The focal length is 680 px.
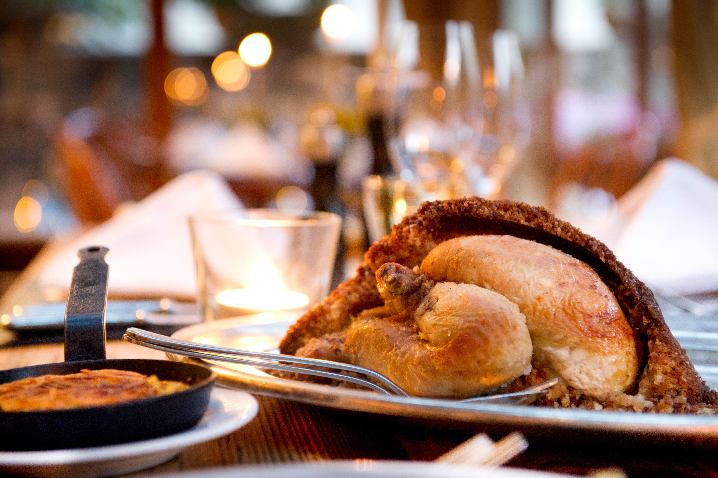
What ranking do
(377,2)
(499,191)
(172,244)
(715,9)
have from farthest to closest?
(377,2)
(715,9)
(499,191)
(172,244)

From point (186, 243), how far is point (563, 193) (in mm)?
2851

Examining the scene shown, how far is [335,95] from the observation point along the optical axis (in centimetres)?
842

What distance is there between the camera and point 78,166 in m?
2.93

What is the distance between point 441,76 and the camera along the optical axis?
1414 millimetres

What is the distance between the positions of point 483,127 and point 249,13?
7.80 metres

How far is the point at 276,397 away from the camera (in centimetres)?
46

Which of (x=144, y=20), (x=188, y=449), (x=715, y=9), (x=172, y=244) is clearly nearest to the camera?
(x=188, y=449)

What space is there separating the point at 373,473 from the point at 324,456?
0.17 m

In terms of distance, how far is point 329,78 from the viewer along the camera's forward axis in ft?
28.3

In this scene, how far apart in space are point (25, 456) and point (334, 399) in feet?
0.59

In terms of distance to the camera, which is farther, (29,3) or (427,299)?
(29,3)

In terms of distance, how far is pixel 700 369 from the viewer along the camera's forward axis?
63 centimetres

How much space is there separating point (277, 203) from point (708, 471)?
128 inches

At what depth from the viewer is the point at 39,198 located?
25.7ft

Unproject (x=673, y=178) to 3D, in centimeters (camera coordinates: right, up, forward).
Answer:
(58, 11, 126)

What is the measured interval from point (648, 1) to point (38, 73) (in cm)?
666

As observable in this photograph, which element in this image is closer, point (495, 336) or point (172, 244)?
point (495, 336)

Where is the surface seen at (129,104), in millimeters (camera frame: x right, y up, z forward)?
(-2806, 1643, 8393)

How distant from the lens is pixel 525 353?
0.46 metres

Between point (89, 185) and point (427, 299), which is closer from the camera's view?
point (427, 299)

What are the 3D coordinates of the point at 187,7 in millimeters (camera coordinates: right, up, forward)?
(-2132, 2882, 8542)

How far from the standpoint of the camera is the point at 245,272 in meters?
0.86
